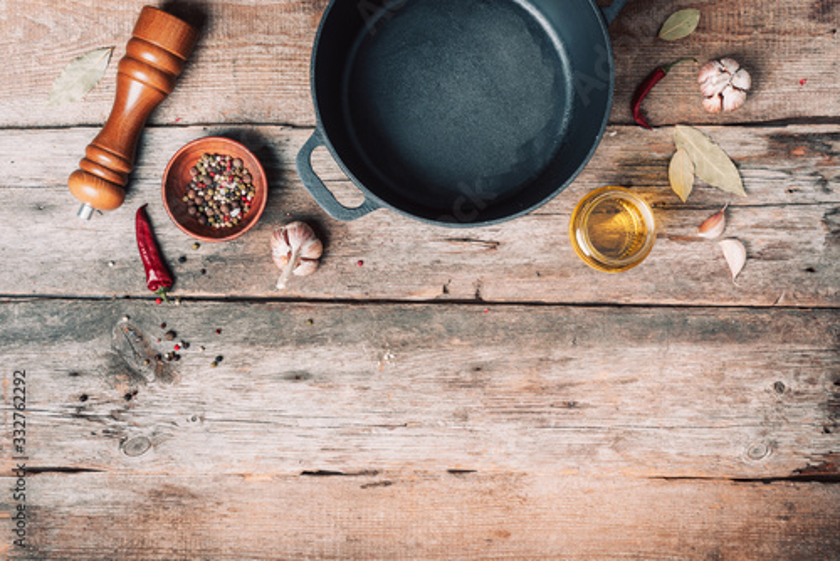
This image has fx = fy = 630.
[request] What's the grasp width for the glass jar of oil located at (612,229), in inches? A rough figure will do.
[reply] About 3 in.
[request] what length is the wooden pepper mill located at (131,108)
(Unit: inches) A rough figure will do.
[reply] About 7 in.
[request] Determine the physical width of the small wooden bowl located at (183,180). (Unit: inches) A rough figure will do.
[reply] About 3 in.
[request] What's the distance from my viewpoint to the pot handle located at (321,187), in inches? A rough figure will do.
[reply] About 18 in.
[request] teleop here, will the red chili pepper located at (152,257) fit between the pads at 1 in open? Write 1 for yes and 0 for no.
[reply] 1
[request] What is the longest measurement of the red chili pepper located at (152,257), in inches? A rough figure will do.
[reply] About 3 in.
